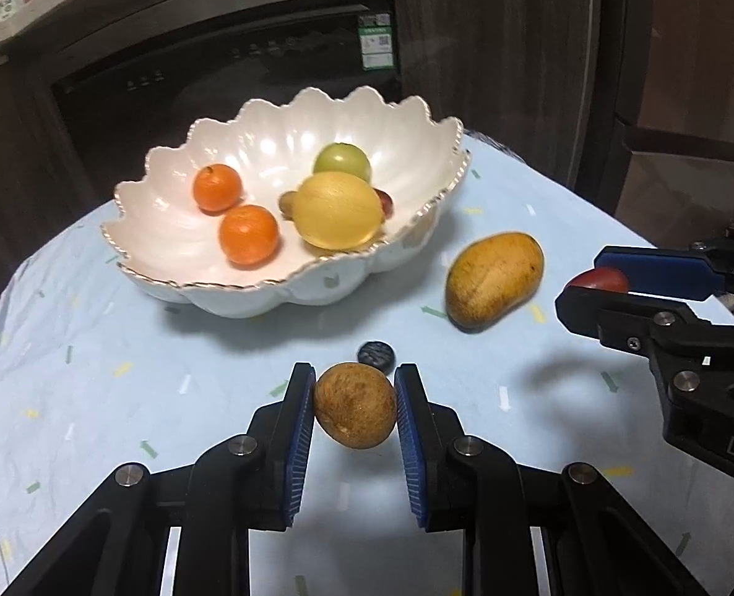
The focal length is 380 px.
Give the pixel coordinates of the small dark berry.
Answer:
(376, 354)

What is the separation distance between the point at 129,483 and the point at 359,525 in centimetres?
12.2

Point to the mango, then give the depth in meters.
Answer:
(494, 280), 0.211 meters

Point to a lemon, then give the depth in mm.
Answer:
(339, 211), 241 mm

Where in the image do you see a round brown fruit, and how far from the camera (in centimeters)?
[354,404], 10.7 centimeters

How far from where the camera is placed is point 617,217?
0.54 meters

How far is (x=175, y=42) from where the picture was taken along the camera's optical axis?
415 millimetres

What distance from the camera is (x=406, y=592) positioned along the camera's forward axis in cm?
12.9

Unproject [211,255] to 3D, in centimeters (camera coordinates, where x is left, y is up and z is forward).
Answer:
(12.3, 3.3, 28.4)

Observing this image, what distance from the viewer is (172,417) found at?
0.20 meters

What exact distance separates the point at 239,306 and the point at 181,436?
85 mm

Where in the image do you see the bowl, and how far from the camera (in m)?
[161, 235], 0.281 m

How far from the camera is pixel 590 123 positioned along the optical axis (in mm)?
539

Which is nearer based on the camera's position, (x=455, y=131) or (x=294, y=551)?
(x=294, y=551)

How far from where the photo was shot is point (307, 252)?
0.28 m

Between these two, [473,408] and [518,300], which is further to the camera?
[518,300]

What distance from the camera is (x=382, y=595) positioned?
129 millimetres

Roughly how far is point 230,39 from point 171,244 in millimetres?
358

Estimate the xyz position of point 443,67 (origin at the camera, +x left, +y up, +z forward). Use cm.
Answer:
(-11.6, 33.9, 48.0)

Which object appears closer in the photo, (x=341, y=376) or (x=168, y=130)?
(x=341, y=376)

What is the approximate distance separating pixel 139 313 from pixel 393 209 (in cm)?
21.6

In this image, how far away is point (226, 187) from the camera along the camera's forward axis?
31.0cm

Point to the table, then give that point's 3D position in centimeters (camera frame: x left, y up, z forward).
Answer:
(112, 415), at (16.3, -7.8, 19.7)
